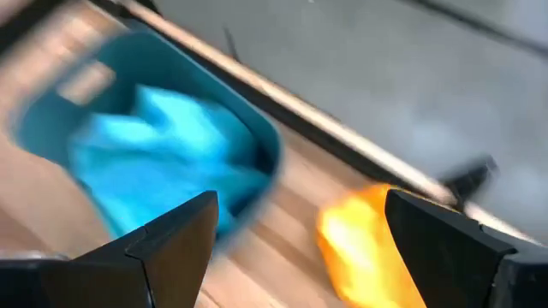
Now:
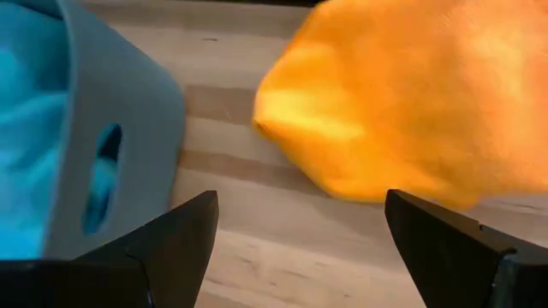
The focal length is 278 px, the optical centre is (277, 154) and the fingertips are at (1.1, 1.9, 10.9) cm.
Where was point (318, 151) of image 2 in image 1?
[345, 266]
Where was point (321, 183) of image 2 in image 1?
[337, 285]
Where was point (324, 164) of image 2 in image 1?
[344, 275]
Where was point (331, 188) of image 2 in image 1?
[341, 291]
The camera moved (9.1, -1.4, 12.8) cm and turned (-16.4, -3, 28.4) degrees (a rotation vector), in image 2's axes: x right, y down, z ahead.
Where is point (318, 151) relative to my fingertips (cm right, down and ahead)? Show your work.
Match in image 1: (345, 266)
Lens distortion: small
With the camera's turn undone = (345, 266) rotated by (16.4, 3, -28.4) degrees = (381, 139)
Disparity in x = 381 - 318 = 63 px
Pixels from centre = 381 - 277 = 104 px
Depth = (focal length × move right - pixels from centre × move ahead) / disparity = (278 × 9.1 - 104 × 12.8) / 63 = (2529.8 - 1331.2) / 63 = 1198.6 / 63 = 19.0 cm
Right of the camera = (x - centre x) × depth / focal length = (318 - 277) × 19.0 / 278 = 2.8 cm
Down from the camera = (y - centre y) × depth / focal length = (151 - 154) × 19.0 / 278 = -0.2 cm
Offset = (right, down, depth) - fingertips = (2.8, -0.2, 19.0) - (1.1, 1.9, 10.9) = (1.7, -2.1, 8.1) cm
If I closed now, would that point be between the fingertips? no
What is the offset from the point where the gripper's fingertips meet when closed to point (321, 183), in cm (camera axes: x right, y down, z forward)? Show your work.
Match in image 1: (337, 285)
Lens distortion: small
With the camera's turn undone = (337, 285) rotated by (16.4, 3, -28.4) degrees = (381, 157)
Disparity in x = 381 - 321 = 60 px
Pixels from centre = 381 - 277 = 104 px
Depth = (focal length × move right - pixels from centre × move ahead) / disparity = (278 × 9.1 - 104 × 12.8) / 60 = (2529.8 - 1331.2) / 60 = 1198.6 / 60 = 20.0 cm
Right of the camera = (x - centre x) × depth / focal length = (321 - 277) × 20.0 / 278 = 3.2 cm
Down from the camera = (y - centre y) × depth / focal length = (183 - 154) × 20.0 / 278 = 2.1 cm
Offset = (right, down, depth) - fingertips = (3.2, 2.1, 20.0) - (1.1, 1.9, 10.9) = (2.1, 0.2, 9.1) cm
If I closed now, would that point be between the fingertips? no
